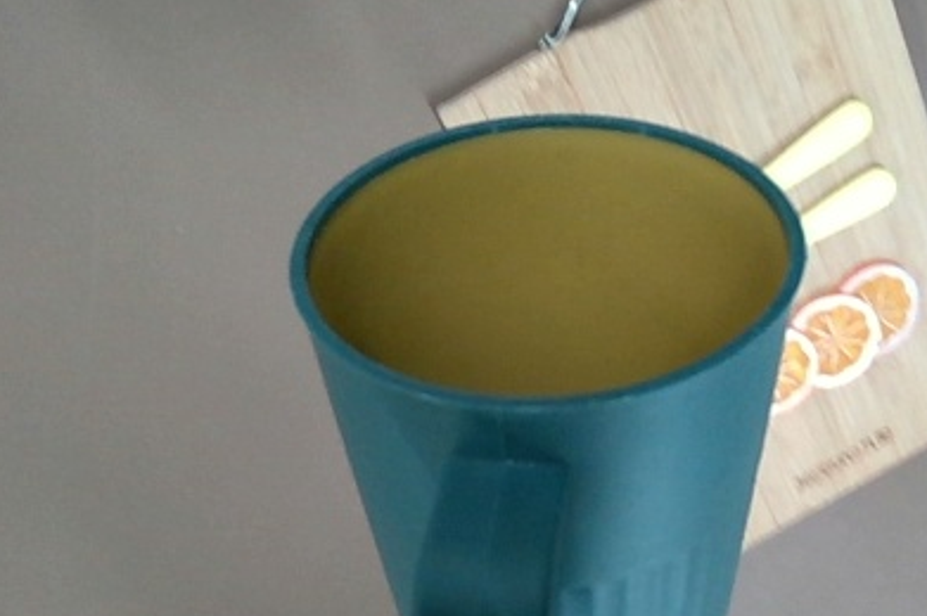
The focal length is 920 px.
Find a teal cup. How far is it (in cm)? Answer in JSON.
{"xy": [546, 302], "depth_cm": 19.1}
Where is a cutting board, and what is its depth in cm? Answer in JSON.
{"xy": [778, 29], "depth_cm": 47.4}
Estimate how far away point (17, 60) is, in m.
0.43
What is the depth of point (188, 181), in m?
0.46
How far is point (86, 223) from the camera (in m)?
0.46
